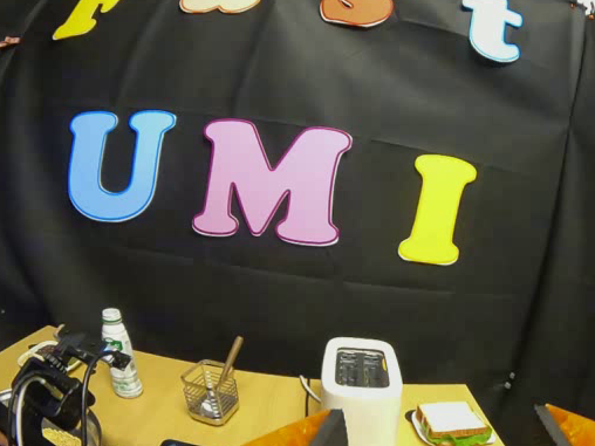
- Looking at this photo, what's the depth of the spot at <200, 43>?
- That's 94 cm.
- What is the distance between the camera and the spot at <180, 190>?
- I'd estimate 98 cm.
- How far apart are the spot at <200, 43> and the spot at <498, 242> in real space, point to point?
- It comes to 106 cm.
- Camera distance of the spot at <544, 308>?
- Maybe 89 cm.
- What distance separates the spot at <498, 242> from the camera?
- Its depth is about 92 cm.
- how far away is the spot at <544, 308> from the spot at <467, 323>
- Around 24 cm.
